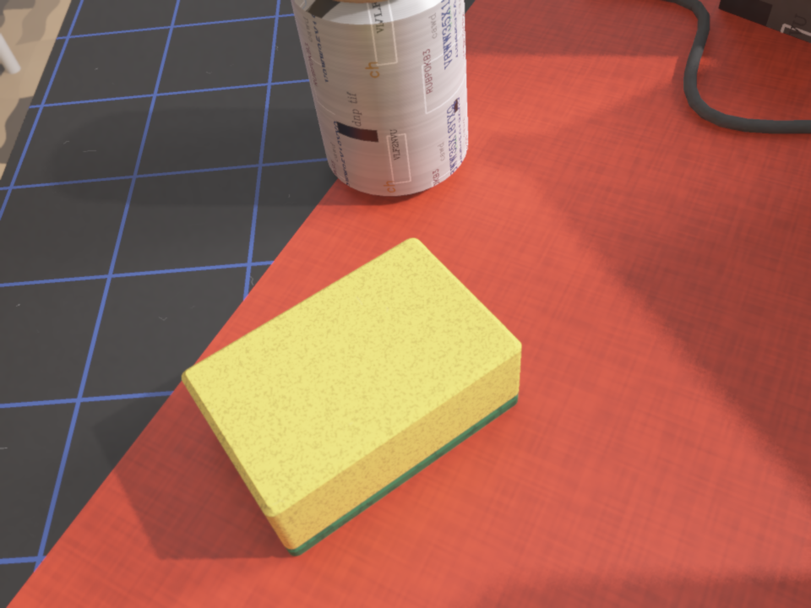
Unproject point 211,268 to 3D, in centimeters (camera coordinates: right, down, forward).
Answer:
(-8.0, -1.5, 32.0)

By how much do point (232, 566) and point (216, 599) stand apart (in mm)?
11

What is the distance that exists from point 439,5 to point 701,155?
0.140 metres

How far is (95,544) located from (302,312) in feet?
0.334

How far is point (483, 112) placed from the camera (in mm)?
362

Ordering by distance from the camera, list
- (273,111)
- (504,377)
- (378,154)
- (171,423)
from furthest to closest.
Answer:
(273,111), (378,154), (171,423), (504,377)

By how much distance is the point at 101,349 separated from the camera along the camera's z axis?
0.300m

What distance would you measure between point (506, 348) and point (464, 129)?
122 millimetres

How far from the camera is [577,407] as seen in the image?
26.6 cm

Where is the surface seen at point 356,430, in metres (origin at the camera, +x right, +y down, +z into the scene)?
(-0.015, 0.037, 0.227)

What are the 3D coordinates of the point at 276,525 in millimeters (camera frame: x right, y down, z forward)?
(-37, 64, 221)

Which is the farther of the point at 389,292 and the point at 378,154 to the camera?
the point at 378,154

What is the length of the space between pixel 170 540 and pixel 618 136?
24.8cm

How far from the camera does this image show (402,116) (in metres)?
0.293

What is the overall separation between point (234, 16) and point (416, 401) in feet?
0.954

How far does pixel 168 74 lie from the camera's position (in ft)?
1.318

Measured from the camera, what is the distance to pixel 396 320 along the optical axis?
0.250m

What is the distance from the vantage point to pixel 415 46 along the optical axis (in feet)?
0.889

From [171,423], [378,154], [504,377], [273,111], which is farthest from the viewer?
[273,111]

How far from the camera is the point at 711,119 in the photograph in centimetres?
34.1

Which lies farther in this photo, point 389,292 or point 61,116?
point 61,116

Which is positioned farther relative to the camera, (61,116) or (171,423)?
(61,116)

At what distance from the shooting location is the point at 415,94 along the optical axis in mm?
287
